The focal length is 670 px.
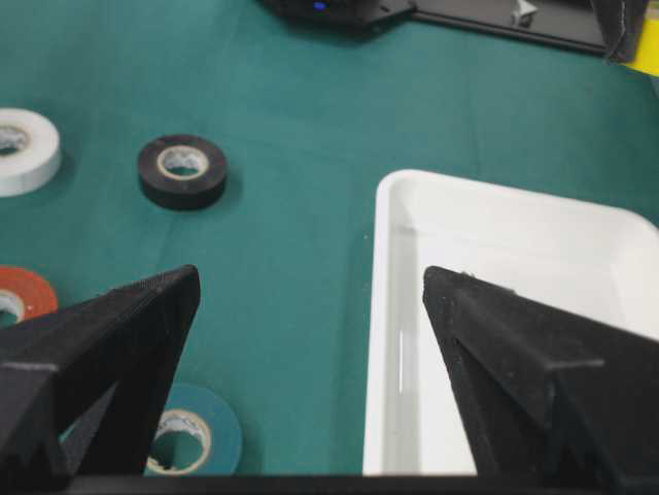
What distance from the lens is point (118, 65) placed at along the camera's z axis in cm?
58.7

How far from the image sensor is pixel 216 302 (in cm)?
43.5

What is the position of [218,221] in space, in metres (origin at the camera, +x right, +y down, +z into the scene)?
(-0.078, -0.026, 0.483)

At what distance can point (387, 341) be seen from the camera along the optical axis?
391mm

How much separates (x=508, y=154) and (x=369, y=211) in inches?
6.48

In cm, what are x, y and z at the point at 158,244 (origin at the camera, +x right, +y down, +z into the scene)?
(-11.6, -0.9, 45.9)

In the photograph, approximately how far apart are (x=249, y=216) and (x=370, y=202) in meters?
0.097

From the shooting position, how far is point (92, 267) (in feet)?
1.431

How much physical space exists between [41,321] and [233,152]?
44.0cm

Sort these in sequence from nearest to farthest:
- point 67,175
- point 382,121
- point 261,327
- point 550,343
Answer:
point 550,343, point 261,327, point 67,175, point 382,121

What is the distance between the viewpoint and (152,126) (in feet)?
1.774

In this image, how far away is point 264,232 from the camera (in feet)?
1.586

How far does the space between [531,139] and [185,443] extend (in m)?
0.427

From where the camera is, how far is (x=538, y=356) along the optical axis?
92 mm

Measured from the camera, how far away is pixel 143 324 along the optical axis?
0.119 metres

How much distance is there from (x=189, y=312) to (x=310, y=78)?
0.508 m

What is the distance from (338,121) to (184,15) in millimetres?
203

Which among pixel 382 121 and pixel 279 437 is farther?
pixel 382 121

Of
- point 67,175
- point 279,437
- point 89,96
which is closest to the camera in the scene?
point 279,437

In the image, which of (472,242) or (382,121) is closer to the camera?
(472,242)

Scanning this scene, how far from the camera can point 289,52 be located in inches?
25.55

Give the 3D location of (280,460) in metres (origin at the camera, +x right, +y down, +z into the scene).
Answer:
(-0.026, 0.112, 0.371)

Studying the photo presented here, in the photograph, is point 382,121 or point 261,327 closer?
point 261,327
